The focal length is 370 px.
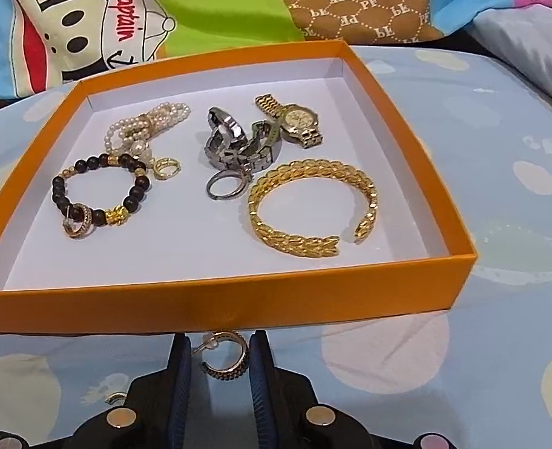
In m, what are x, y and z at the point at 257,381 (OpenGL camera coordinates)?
(-0.004, -0.044, -0.099)

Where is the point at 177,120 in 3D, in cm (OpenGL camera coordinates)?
(-6.5, 7.1, -24.0)

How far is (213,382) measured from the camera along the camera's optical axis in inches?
4.69

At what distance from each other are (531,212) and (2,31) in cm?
57.0

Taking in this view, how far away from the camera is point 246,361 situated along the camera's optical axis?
4.87 inches

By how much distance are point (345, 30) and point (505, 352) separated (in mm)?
318

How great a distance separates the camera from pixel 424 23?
318 millimetres

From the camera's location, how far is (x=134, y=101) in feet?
0.886

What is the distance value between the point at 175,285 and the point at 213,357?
33 millimetres

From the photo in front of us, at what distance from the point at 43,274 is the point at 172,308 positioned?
87 mm

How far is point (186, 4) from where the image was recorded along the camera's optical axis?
0.354 meters

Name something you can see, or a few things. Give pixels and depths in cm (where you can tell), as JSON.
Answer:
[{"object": "black bead bracelet", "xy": [97, 197]}, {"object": "orange box", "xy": [207, 303], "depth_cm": 11.8}, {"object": "small gold hoop earring", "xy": [228, 362]}, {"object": "pearl bracelet", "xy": [146, 125]}, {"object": "grey ring", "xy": [226, 186]}, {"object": "gold cuff", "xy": [310, 209], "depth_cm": 17.4}]

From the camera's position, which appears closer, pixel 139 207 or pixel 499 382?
pixel 499 382

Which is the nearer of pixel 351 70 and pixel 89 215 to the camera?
pixel 89 215

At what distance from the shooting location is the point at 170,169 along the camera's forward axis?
205 mm

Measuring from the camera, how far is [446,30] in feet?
1.056

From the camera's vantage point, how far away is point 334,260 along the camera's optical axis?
15.2 cm

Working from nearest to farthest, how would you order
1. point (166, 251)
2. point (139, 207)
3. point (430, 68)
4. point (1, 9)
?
1. point (166, 251)
2. point (139, 207)
3. point (430, 68)
4. point (1, 9)
